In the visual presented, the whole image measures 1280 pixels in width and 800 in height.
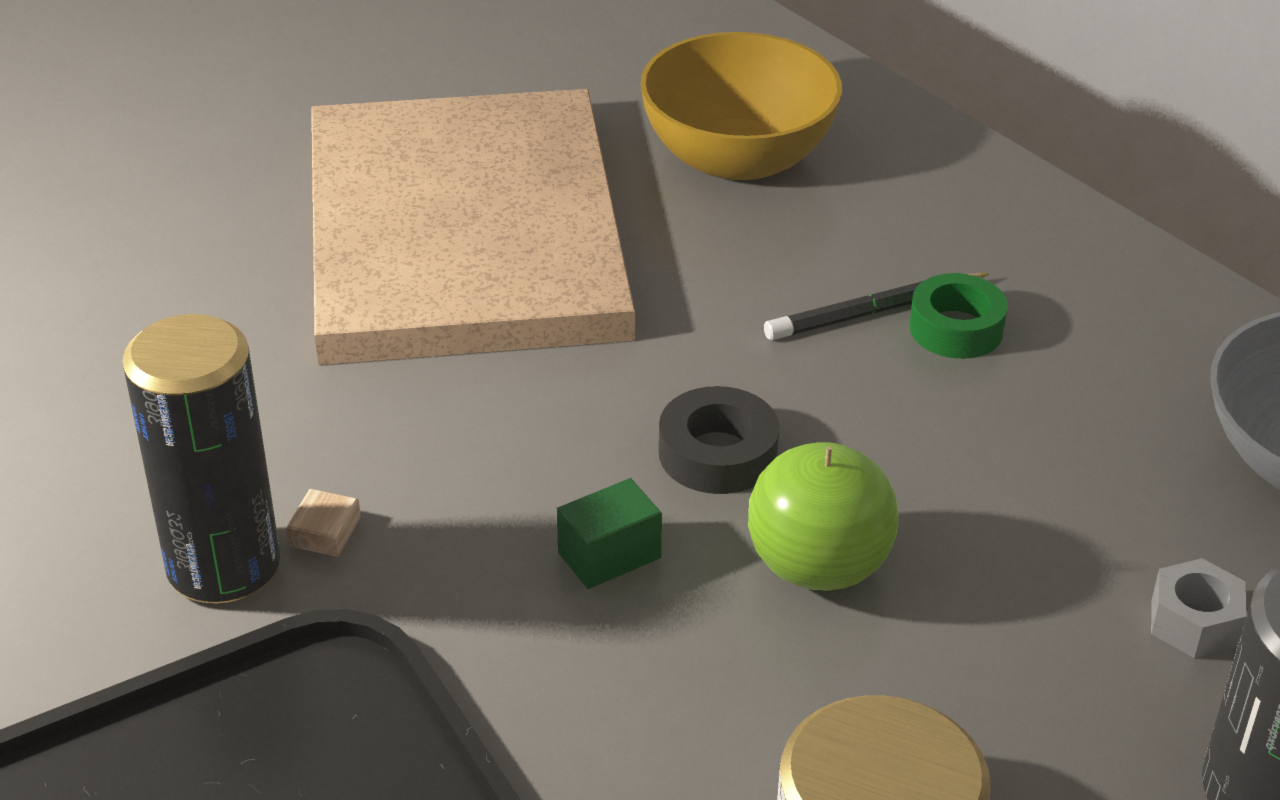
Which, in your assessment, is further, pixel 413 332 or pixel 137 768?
pixel 413 332

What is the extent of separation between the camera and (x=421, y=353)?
3.493ft

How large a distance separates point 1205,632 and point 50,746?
50.7 cm

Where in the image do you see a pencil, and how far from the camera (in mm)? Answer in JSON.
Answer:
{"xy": [842, 311], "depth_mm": 1086}

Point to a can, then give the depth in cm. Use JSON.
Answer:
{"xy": [203, 456], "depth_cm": 86.7}

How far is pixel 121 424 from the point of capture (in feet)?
3.36

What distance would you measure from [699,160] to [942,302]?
169 mm

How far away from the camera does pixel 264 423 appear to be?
3.366 feet

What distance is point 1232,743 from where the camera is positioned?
2.662ft

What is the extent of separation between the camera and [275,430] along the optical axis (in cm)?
102.2

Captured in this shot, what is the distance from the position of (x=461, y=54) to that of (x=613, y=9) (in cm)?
11.4

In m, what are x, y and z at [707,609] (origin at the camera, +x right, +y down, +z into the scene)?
(0.031, 0.097, 0.929)

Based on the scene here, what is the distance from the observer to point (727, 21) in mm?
1336

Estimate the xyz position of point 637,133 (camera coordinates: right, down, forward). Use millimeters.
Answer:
(-2, -163, 1233)

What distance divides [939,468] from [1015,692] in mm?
148

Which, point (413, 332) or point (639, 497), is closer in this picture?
point (639, 497)

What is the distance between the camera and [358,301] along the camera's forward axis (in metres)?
1.07

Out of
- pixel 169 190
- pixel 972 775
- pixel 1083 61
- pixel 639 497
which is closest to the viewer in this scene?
pixel 972 775

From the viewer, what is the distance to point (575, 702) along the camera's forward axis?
88.6 cm
